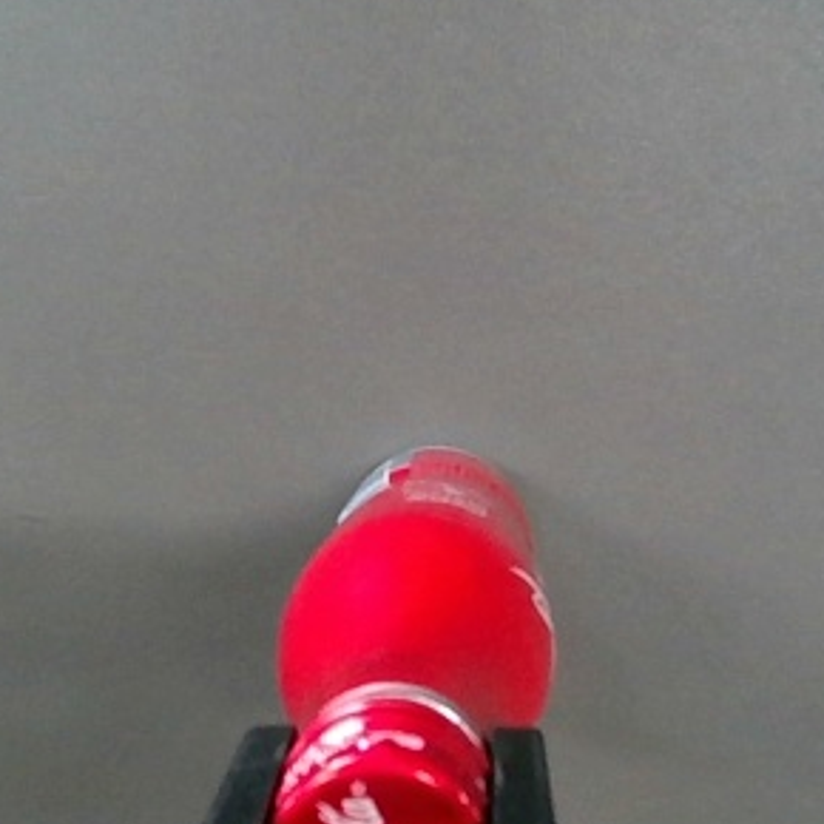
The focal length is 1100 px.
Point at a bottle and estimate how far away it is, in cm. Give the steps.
Location: (419, 632)
Opposite edges: (283, 697), (544, 706)
Apparent size = √((544 − 283)² + (706 − 697)²) = 261 px
Physical size ≈ 4.3 cm
Depth = focal length × physical size / apparent size = 1100 × 4.3 / 261 = 18.1 cm
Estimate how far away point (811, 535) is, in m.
0.305
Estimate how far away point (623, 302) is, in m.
0.300
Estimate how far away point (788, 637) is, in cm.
30.7
